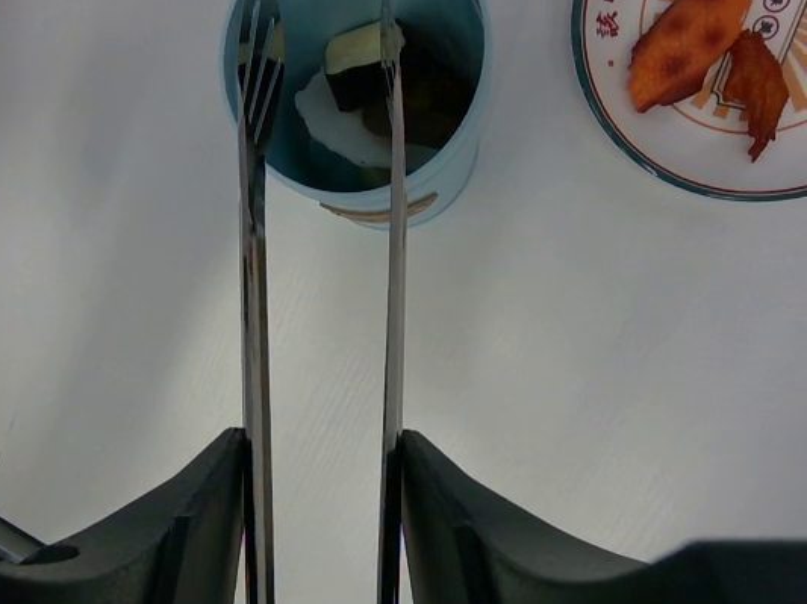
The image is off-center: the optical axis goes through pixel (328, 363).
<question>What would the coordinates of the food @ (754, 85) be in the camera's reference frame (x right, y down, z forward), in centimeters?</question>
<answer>22.1, -14.4, 30.4</answer>
